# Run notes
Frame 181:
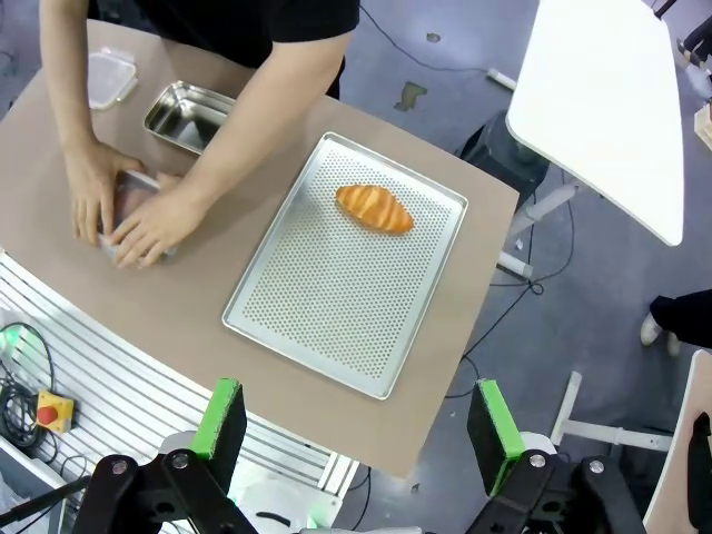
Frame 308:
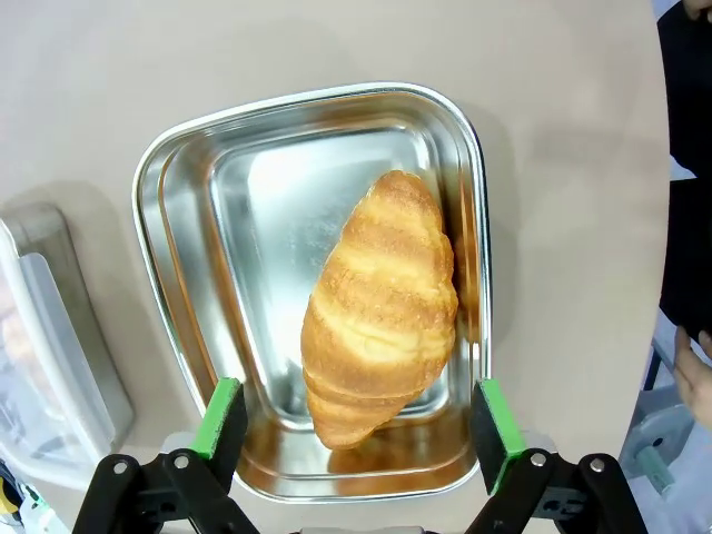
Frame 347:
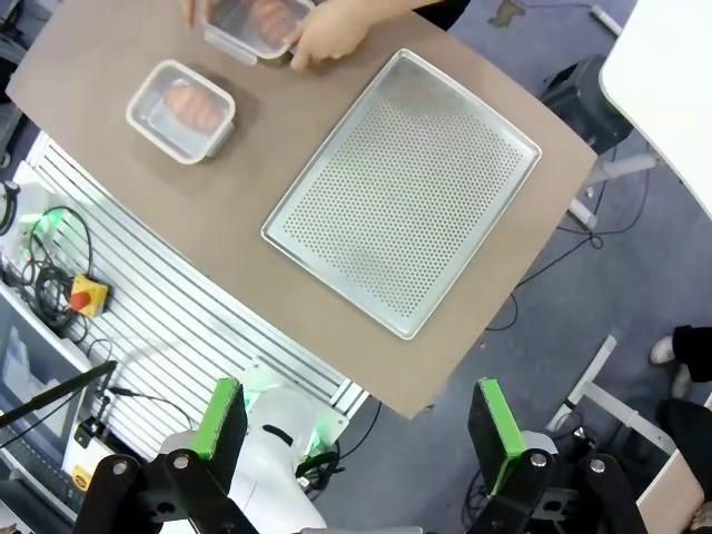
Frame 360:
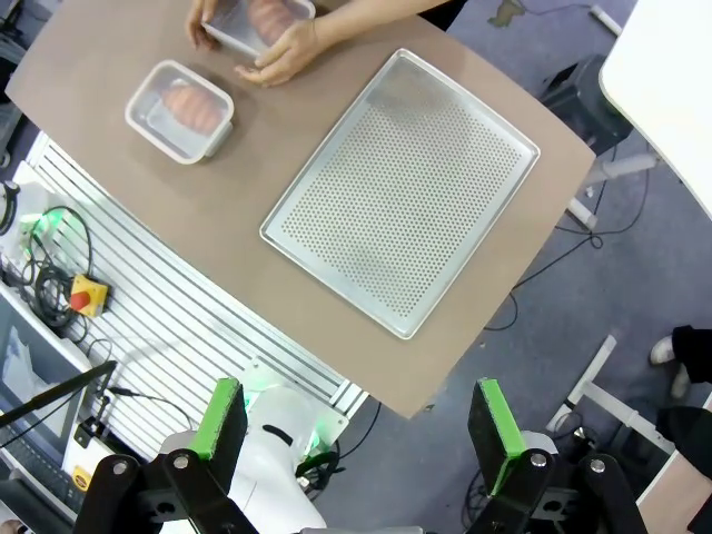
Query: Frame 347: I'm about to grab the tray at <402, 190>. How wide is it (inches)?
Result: 12.1
